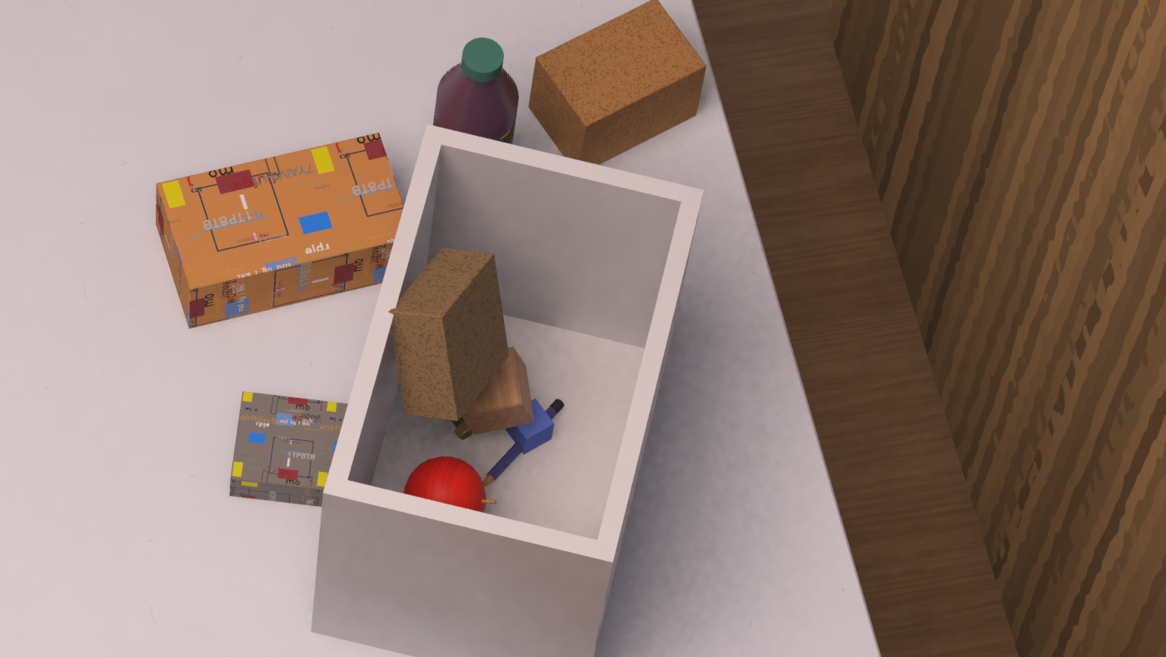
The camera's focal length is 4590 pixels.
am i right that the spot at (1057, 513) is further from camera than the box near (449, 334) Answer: Yep
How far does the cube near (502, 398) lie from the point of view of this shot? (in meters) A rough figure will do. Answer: 3.3
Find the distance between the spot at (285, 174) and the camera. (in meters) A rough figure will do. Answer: 3.4
